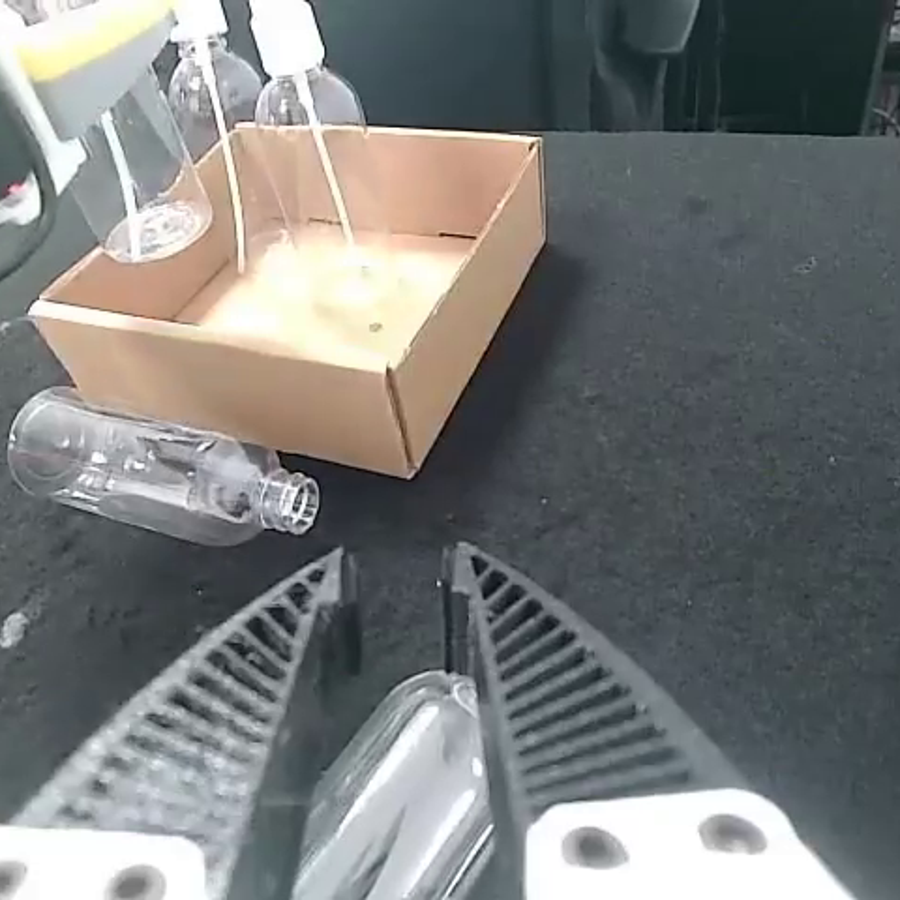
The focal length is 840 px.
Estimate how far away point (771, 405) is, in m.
0.278
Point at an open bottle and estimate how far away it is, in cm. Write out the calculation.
Pixel: (152, 467)
Edges: (9, 429), (314, 522)
Span in pixels = √((314 - 9)² + (522 - 429)²) = 319 px
Real span ≈ 10.8 cm
Depth = focal length × real span / span in pixels = 840 × 10.8 / 319 = 28.4 cm
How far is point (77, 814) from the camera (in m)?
0.081
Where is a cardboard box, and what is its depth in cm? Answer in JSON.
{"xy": [394, 402], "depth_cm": 25.8}
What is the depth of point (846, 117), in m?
1.130
